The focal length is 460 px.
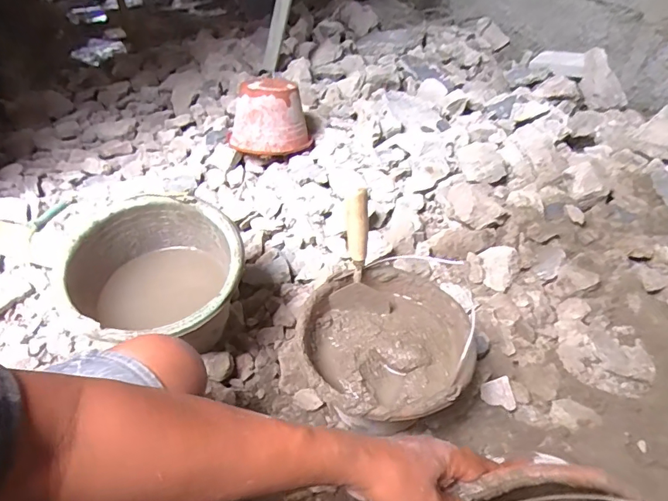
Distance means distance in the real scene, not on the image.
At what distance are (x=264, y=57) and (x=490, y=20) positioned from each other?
46.23 inches

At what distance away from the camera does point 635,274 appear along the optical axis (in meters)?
1.010

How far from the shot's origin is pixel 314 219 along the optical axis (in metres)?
1.132

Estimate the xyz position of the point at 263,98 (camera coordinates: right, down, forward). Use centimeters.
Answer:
(-19.3, -41.6, 124.9)

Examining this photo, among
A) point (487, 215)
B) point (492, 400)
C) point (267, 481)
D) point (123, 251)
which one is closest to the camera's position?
point (267, 481)

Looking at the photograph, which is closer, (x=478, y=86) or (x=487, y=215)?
(x=487, y=215)

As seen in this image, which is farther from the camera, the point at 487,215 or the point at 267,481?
the point at 487,215

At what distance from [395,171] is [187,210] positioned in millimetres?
652

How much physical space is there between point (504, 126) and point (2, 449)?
5.196ft

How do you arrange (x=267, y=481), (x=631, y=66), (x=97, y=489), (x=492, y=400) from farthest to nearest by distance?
(x=631, y=66), (x=492, y=400), (x=267, y=481), (x=97, y=489)

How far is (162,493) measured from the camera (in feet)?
1.072

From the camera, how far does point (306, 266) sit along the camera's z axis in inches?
38.53

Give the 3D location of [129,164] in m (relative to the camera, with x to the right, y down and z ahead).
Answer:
(-0.627, -0.265, 1.383)

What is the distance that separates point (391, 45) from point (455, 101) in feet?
2.853

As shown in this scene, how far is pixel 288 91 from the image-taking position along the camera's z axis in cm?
125.7

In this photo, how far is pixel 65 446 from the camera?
0.296 m

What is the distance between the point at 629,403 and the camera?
0.742 m

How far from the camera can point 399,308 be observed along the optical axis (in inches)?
28.71

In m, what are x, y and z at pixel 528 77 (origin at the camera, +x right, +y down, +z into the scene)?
(0.786, -0.701, 1.910)

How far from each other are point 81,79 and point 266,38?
0.971m

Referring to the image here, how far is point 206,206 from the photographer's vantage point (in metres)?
0.792

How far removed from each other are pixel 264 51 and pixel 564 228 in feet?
4.562

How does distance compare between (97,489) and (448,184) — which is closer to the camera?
(97,489)
